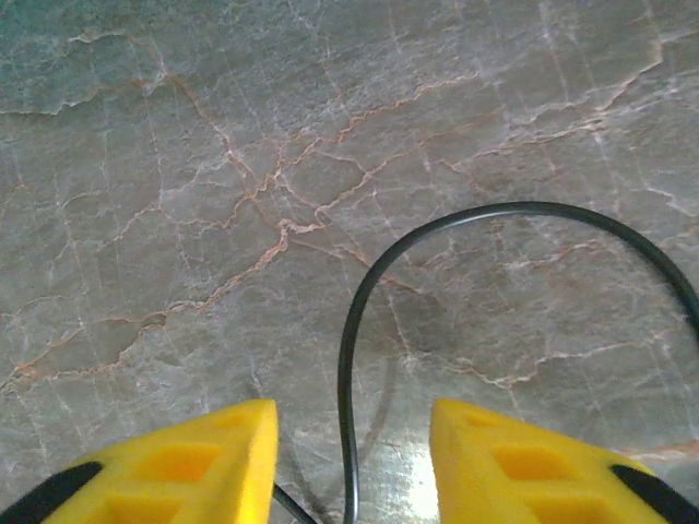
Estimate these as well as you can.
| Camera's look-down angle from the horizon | 73 degrees |
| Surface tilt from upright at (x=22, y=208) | 90 degrees |
